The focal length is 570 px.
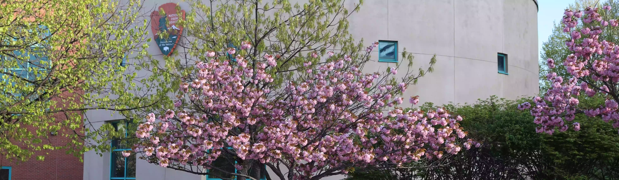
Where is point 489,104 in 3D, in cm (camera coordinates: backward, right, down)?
(-1355, 431, 36)

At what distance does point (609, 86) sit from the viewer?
9562mm

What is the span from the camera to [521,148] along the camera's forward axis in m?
11.6

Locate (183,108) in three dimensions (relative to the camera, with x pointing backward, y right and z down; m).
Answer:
(-11.84, -2.65, 0.39)

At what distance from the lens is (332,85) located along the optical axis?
11.2 meters

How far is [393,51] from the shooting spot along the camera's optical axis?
17.7 meters

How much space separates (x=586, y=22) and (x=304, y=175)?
19.4ft

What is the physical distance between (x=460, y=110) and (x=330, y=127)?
13.4ft

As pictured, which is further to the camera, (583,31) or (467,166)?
(467,166)

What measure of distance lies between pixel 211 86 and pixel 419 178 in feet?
19.7

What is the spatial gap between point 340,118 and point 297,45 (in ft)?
11.8

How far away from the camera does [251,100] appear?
34.2ft

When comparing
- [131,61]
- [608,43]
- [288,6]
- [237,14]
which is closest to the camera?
[608,43]

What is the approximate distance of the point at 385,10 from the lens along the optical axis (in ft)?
58.1

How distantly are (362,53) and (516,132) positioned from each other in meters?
6.57

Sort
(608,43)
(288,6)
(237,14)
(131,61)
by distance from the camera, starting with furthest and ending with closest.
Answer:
(131,61)
(237,14)
(288,6)
(608,43)

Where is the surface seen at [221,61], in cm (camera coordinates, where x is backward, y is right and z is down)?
(-1144, -178, -59)

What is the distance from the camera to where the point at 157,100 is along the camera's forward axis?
12469 mm

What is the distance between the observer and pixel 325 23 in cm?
1209

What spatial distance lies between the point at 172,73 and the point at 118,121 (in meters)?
8.99

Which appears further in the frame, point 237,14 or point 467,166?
point 237,14

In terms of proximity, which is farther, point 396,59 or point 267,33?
point 396,59

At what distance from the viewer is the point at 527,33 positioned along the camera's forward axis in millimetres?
20969
